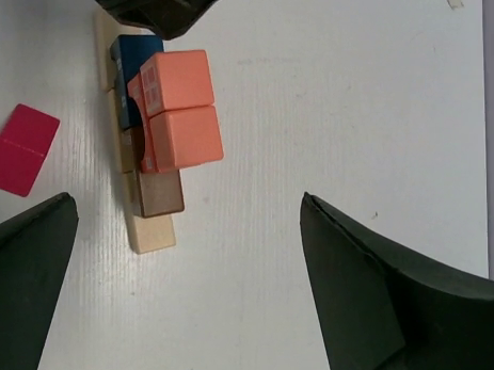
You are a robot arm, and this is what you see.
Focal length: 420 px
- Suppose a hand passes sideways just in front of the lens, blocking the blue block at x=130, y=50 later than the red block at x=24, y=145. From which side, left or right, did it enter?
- Left
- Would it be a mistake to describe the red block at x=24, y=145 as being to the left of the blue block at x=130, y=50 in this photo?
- No
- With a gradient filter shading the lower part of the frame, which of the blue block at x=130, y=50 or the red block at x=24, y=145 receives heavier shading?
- The red block
